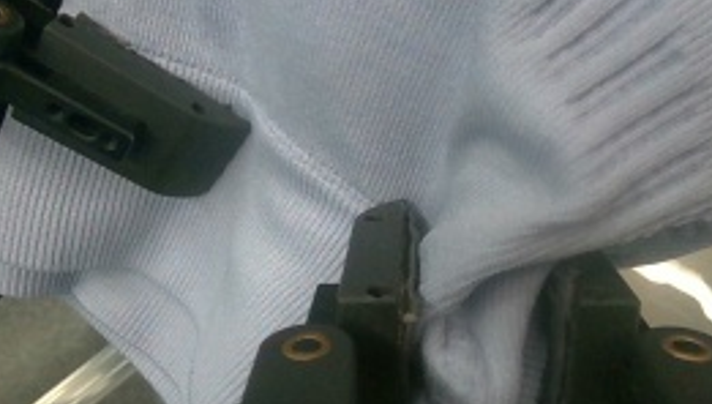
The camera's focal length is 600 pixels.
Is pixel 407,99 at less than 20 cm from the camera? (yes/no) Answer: yes
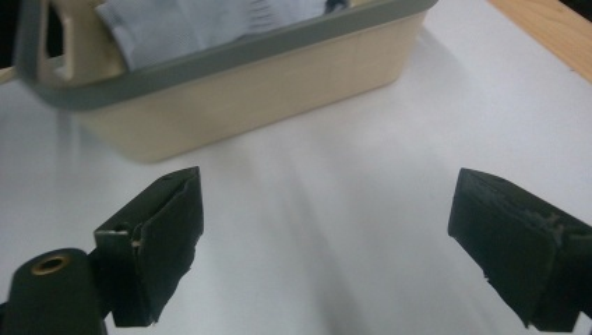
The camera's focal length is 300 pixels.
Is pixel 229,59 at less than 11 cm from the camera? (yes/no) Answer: no
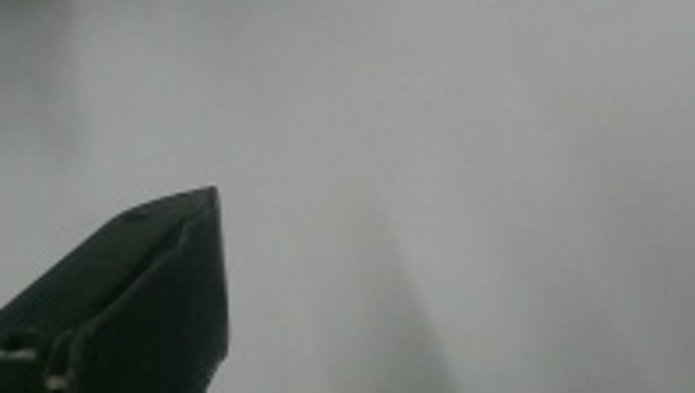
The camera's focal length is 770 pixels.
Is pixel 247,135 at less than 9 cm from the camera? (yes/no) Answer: no
